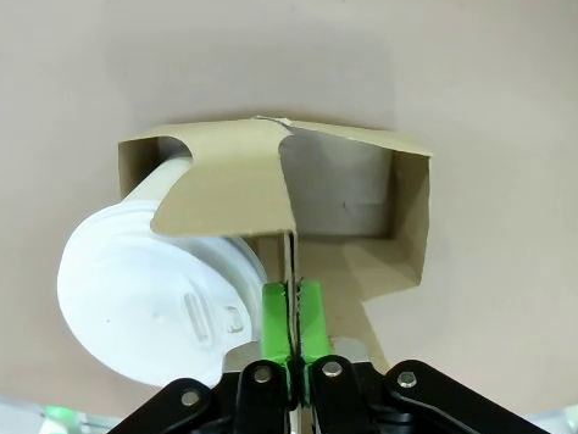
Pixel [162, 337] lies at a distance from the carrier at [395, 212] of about 22.2 cm.
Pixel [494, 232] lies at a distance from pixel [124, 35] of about 33.4 cm.
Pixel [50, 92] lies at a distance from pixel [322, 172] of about 22.4 cm.
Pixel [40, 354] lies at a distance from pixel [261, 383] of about 37.2 cm.
